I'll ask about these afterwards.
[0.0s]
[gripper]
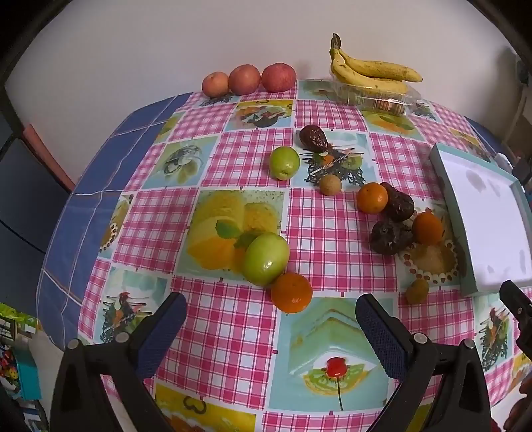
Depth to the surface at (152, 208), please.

Roughly 26.4 cm.

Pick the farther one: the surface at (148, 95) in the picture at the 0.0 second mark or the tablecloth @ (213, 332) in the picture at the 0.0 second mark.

My answer is the surface at (148, 95) in the picture at the 0.0 second mark.

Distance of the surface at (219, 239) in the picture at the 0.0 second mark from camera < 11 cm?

No.

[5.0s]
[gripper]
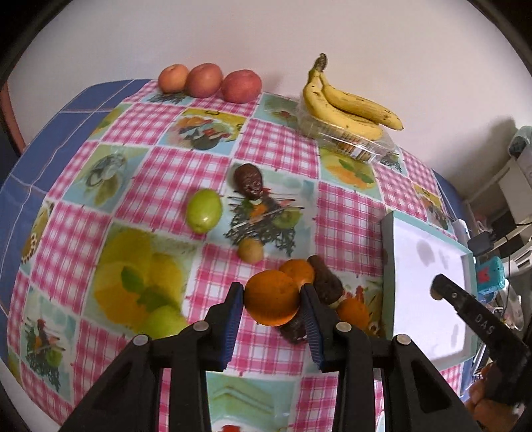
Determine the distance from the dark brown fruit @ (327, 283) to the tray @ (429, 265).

It's about 22.6 cm.

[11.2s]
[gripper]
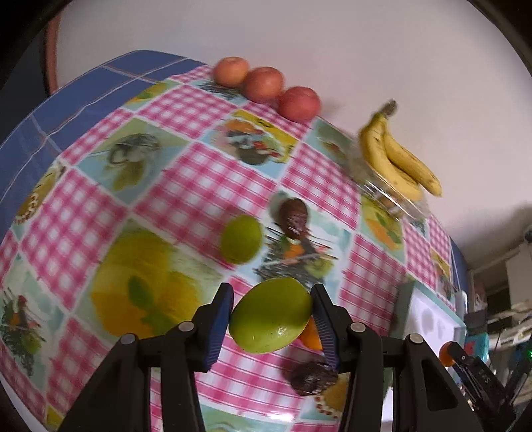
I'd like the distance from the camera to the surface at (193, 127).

Its depth is about 24.2 cm.

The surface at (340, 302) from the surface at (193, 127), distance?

I get 29.7 cm.

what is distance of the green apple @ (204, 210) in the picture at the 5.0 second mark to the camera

The green apple @ (204, 210) in the picture at the 5.0 second mark sits about 19.1 cm away.

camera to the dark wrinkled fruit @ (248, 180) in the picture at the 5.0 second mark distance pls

About 22.5 cm.

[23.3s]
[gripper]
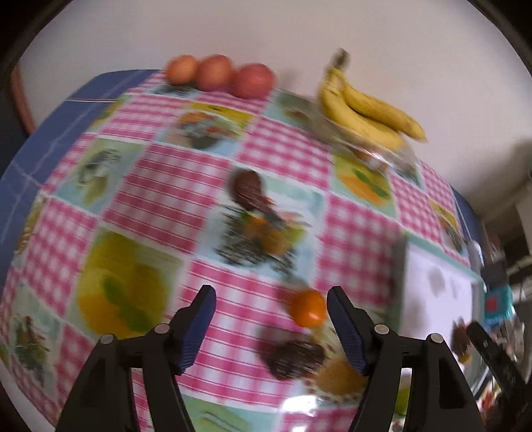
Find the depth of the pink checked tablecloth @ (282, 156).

Roughly 25.4 cm from the viewpoint.

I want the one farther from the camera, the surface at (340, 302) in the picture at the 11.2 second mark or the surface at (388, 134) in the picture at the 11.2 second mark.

The surface at (388, 134) in the picture at the 11.2 second mark is farther.

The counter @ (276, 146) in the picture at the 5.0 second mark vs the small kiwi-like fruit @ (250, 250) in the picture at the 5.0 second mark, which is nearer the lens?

Should be the small kiwi-like fruit.

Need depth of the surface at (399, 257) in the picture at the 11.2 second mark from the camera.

I'd say 28.2 cm.

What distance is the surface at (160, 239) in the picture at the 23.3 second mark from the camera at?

Roughly 18.3 cm.

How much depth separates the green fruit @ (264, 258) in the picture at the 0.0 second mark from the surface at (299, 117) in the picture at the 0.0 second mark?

Depth difference is 13.7 cm.

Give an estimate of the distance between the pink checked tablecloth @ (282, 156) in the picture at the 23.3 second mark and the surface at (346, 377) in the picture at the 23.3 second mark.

Roughly 27.5 cm in a straight line.

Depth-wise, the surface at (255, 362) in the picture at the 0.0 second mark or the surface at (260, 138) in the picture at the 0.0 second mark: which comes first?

The surface at (255, 362) in the picture at the 0.0 second mark is closer to the camera.

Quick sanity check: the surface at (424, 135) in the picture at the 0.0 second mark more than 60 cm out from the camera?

No.

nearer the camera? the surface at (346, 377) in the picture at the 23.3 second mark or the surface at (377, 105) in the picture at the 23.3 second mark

The surface at (346, 377) in the picture at the 23.3 second mark, it seems.

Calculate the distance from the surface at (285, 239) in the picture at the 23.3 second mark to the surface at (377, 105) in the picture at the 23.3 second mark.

Roughly 25.6 cm in a straight line.

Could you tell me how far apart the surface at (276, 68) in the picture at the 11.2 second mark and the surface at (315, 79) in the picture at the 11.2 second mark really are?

They're about 8.6 cm apart.

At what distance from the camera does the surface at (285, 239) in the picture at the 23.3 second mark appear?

Roughly 21.3 cm.

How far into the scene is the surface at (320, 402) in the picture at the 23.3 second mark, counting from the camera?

14.8 cm.

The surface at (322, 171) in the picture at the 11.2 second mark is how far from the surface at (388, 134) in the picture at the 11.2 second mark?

Roughly 13.7 cm in a straight line.

